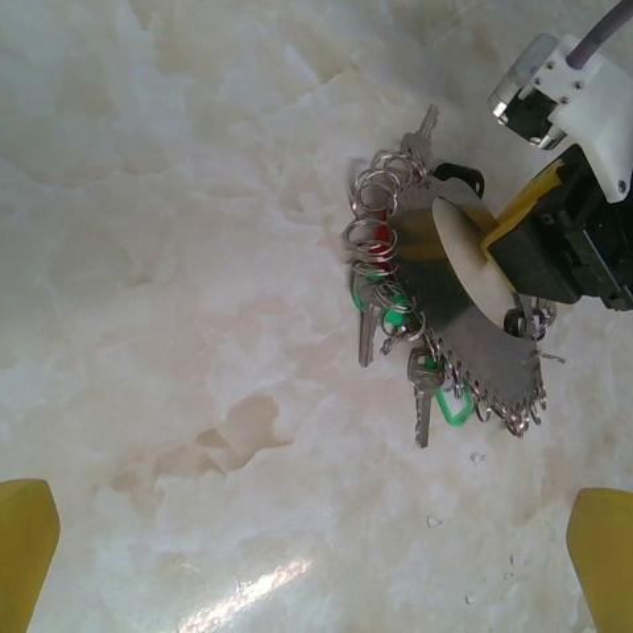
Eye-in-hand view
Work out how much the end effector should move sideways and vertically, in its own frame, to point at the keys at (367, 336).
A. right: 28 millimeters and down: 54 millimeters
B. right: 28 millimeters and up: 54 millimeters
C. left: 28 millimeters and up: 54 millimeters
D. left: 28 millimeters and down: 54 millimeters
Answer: A.
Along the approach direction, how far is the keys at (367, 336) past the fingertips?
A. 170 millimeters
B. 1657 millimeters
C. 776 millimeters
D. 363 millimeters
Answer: A.
